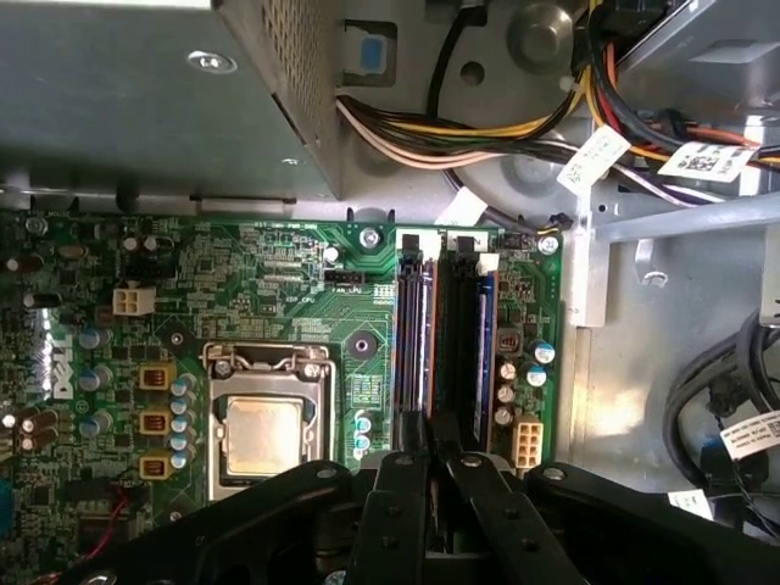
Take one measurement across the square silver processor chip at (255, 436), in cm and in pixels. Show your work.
Actual size ~ 3.0 cm
Edges: (226, 436), (301, 436)
Size in the image = 301 - 226 = 75 px
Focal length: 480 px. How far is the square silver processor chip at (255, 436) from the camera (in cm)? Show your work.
Distance from the camera = focal length * actual size / size in the image = 480 * 3.0 / 75 = 19.2 cm
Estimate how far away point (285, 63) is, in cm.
8.5
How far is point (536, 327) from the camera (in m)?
0.197
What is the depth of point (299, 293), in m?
0.194
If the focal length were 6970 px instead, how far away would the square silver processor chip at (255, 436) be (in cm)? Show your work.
Distance from the camera = focal length * actual size / size in the image = 6970 * 3.0 / 75 = 278.8 cm
